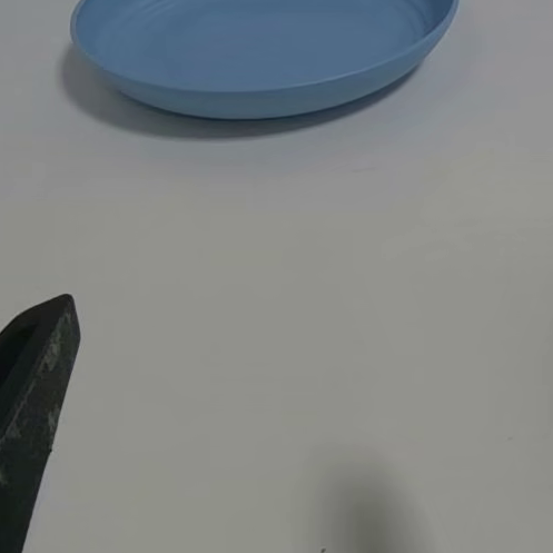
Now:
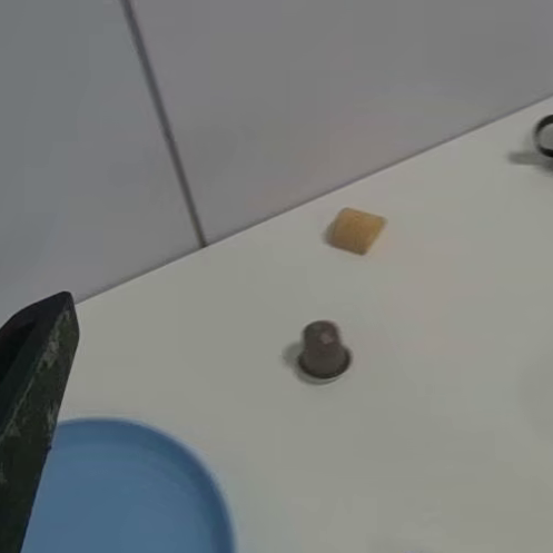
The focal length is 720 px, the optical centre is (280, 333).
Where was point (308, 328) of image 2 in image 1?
out of view
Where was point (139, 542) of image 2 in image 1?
[346, 26]
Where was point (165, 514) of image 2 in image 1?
[380, 15]
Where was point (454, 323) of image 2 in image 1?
out of view
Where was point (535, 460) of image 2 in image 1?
out of view
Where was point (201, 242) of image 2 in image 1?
out of view
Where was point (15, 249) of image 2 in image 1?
out of view
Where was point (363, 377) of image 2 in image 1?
out of view
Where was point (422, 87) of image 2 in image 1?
out of view
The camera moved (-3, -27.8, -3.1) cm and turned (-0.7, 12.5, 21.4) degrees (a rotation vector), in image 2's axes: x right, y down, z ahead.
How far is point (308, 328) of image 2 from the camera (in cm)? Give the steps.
Same point in image 1: out of view, so can't triangulate
Depth by eye ≈ 46.0 cm
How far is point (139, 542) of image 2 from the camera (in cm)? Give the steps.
Same point in image 1: (346, 26)
Lens distortion: small
With the camera's turn undone = (346, 26) rotated by (0.7, -12.5, -21.4) degrees = (70, 36)
Shift in y = 36 - 542 = -506 px
Pixels from centre = 36 - 333 = -297 px
Depth = (focal length × move down - pixels from centre × move ahead) / shift = (720 × (-27.8) - (-297) × (-3.1)) / (-506) = (-20016 - 920.7) / (-506) = -20936.7 / (-506) = 41.4 cm
